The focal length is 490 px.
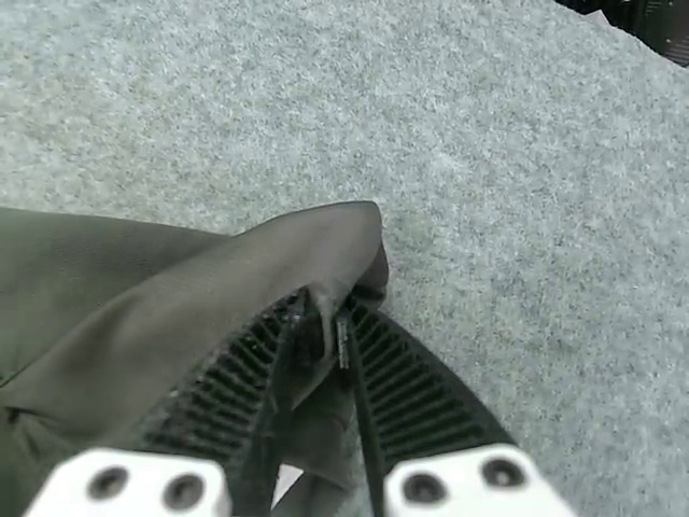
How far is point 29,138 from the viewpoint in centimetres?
17.9

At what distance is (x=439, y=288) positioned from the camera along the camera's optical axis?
0.193m

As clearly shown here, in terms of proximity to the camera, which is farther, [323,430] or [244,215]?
[244,215]

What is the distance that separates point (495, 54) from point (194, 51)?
135 mm

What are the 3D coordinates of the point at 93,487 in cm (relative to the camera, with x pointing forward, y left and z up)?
(7.4, 3.7, -3.5)

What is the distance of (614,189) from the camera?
222 mm

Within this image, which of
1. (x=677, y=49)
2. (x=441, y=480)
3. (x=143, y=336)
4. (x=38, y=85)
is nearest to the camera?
(x=441, y=480)

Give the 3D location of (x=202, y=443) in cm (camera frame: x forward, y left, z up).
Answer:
(8.4, 2.3, -3.3)

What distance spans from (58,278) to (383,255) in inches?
4.47

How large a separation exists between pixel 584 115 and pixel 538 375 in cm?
12.3

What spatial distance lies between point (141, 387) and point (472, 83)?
0.604 ft

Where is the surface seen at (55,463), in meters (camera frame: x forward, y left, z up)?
(0.152, 0.088, -0.066)

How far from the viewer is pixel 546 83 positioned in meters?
0.230

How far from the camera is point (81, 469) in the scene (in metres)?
0.075

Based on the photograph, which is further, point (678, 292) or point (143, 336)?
point (678, 292)

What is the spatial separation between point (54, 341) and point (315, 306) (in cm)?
9.1

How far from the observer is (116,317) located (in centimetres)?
16.2

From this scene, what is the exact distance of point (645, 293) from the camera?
212mm

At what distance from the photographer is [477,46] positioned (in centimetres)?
22.8

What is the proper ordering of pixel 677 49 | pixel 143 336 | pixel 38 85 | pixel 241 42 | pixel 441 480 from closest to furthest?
pixel 441 480, pixel 143 336, pixel 38 85, pixel 241 42, pixel 677 49

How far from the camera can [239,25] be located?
0.677ft

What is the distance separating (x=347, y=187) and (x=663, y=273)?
146mm

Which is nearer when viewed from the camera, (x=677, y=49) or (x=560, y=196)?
(x=560, y=196)
